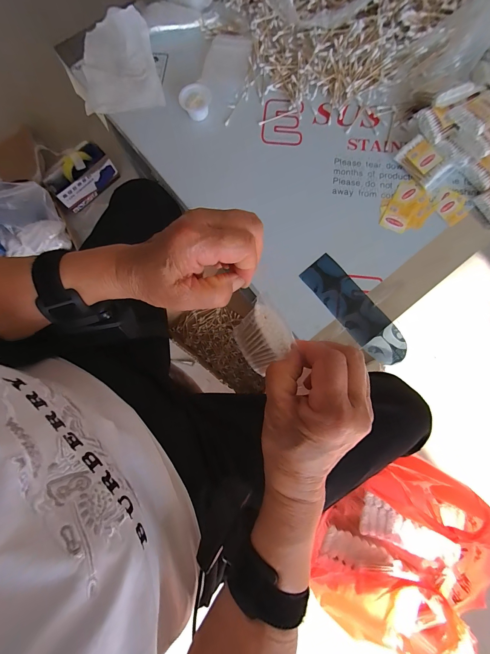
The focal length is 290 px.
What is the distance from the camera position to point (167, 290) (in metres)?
0.215

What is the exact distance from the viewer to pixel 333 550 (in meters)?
0.590

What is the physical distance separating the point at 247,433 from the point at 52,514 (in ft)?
0.769

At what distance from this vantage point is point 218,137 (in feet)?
1.691

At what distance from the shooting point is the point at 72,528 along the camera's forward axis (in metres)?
0.142

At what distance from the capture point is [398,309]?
1.457ft

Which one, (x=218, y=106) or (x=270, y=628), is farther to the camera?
(x=218, y=106)

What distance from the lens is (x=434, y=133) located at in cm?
46.4

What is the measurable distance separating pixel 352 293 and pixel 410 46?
436mm

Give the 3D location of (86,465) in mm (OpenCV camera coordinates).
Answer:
(-92, 80, 170)

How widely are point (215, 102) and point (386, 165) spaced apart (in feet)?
1.011

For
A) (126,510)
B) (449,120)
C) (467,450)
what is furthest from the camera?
(467,450)

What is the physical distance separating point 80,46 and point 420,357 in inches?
42.54

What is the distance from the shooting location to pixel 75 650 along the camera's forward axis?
0.118m

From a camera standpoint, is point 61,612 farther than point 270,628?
No

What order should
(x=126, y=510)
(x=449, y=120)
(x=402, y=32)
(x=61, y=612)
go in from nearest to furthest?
(x=61, y=612) → (x=126, y=510) → (x=449, y=120) → (x=402, y=32)

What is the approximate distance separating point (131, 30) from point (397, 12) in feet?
1.506

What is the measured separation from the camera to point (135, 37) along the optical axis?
0.520m

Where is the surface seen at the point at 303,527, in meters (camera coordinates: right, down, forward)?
(0.041, 0.141, 0.206)

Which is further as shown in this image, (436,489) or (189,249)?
(436,489)

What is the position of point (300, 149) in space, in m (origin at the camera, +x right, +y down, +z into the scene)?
(0.094, -0.302, 0.499)

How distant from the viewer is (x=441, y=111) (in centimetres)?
45.2

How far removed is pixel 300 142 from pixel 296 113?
0.054 metres
